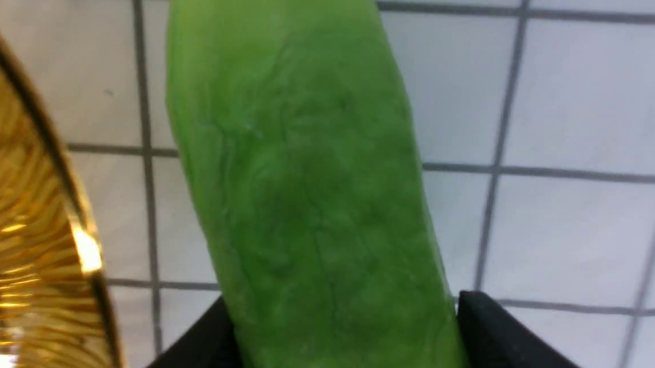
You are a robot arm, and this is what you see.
1. How far into the scene is pixel (x=615, y=138), counting from the camera?
13.3cm.
2. Measure the straight-line distance from pixel (x=14, y=43) to pixel (x=615, y=138).
15.2cm.
3. What distance separates pixel (x=109, y=16) from the camera?
12.6cm.
